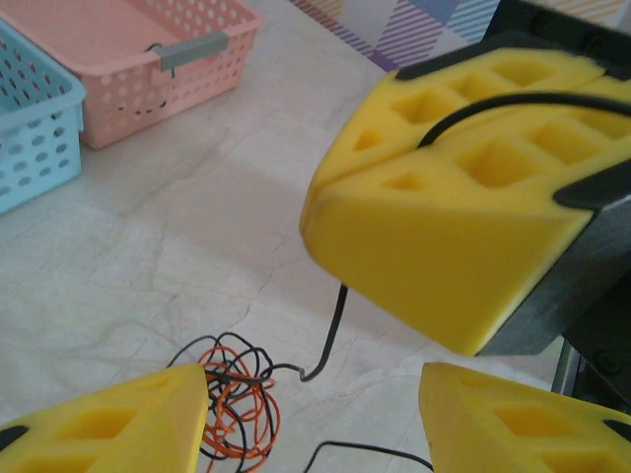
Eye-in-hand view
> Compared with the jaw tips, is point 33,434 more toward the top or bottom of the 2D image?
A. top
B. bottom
B
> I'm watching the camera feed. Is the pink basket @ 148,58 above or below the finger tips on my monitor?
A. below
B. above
B
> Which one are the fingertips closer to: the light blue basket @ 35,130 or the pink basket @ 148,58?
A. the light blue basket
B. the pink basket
A
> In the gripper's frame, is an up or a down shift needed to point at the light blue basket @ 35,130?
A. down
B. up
B
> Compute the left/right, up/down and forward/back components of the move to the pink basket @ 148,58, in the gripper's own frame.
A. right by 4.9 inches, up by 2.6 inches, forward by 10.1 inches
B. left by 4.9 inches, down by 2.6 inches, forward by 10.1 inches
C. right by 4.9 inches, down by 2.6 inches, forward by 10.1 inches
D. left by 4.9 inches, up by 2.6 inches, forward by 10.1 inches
D
